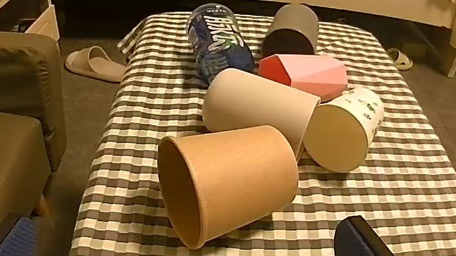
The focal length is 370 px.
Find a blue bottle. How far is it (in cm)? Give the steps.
Pixel: (218, 46)
Endpoints: (192, 50), (240, 34)
Size in pixels = √((240 − 192)² + (50 − 34)²) = 51 px
Real size ≈ 6.0 cm
Depth = focal length × real size / size in pixels = 370 × 6.0 / 51 = 43.5 cm
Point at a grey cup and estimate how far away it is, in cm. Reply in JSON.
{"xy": [289, 31], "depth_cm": 42.7}
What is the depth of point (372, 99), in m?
0.34
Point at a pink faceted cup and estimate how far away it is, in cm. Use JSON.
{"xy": [308, 73], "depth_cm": 37.3}
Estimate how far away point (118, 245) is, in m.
0.28
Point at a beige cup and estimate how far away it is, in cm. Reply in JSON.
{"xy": [257, 108], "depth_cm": 32.2}
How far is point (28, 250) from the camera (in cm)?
10.1
